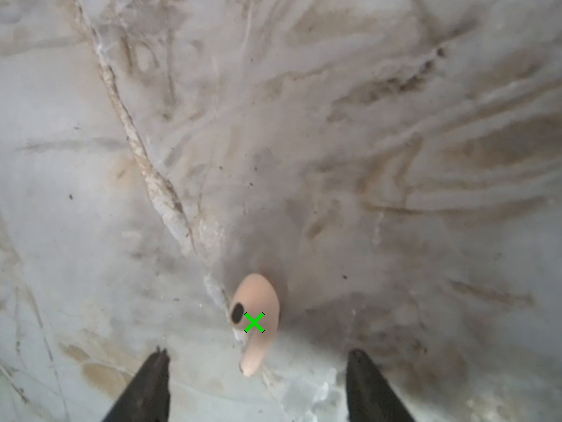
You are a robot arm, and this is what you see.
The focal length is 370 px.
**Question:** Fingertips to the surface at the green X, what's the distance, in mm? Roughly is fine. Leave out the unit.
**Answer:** 21

